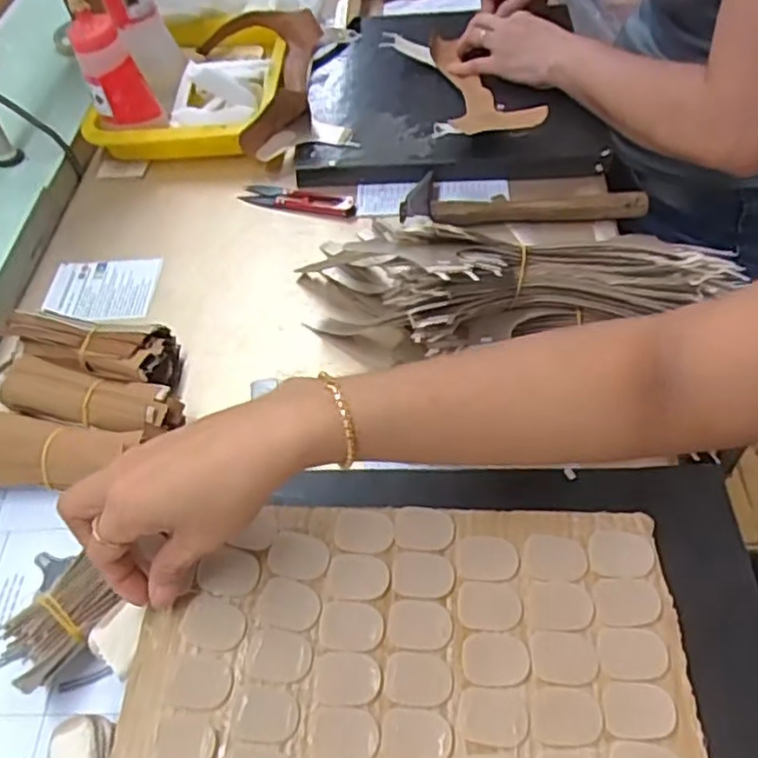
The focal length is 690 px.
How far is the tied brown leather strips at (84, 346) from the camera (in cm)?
53.6
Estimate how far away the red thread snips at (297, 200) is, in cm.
67.6
